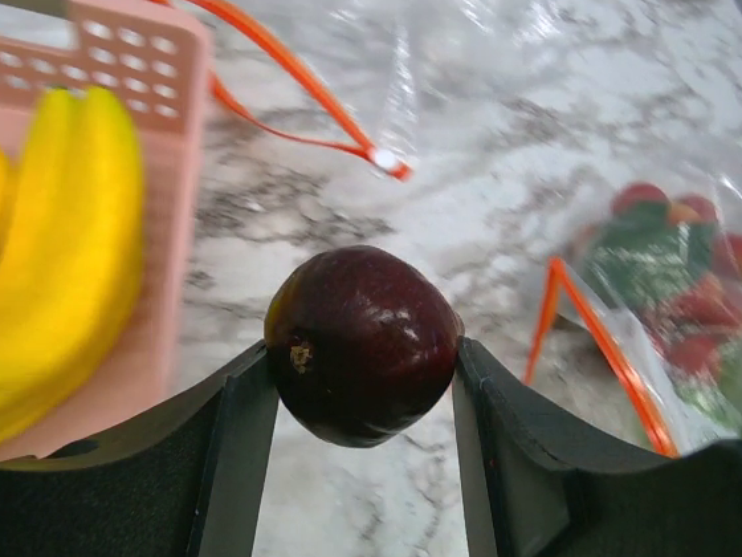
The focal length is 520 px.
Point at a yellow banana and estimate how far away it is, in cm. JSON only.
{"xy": [51, 312], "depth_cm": 20.7}
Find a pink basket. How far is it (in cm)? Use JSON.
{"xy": [145, 51], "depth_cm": 25.9}
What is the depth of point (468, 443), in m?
0.123
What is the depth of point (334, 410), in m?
0.125
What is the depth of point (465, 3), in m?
0.466
